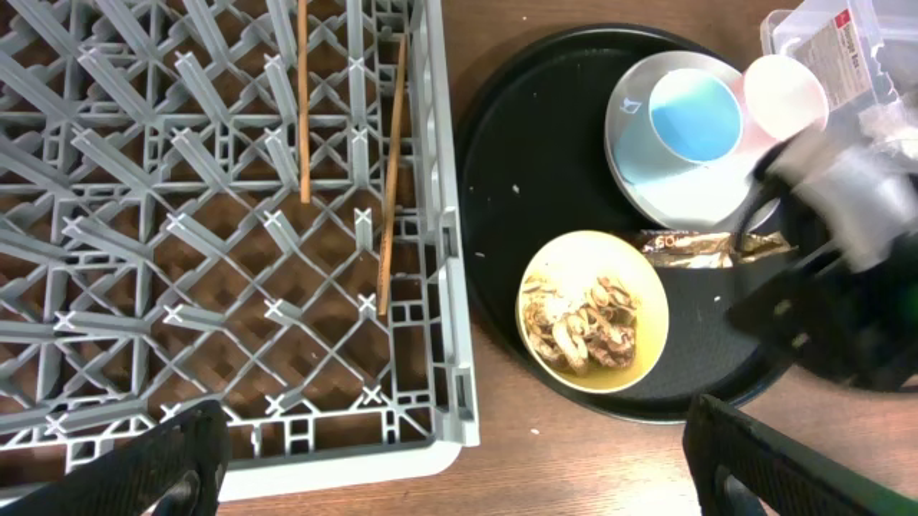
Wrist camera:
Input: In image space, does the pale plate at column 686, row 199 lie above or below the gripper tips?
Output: above
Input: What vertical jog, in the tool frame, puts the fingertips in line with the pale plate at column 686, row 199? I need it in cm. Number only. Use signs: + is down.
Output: 6.9
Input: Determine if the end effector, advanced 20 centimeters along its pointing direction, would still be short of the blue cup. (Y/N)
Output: Y
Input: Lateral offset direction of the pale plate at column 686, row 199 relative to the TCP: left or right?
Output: right
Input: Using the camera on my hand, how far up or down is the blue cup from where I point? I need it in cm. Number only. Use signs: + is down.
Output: -1.3
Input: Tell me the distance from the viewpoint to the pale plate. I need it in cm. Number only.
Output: 43.2
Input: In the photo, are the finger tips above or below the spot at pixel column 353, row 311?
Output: below
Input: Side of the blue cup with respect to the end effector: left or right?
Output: right
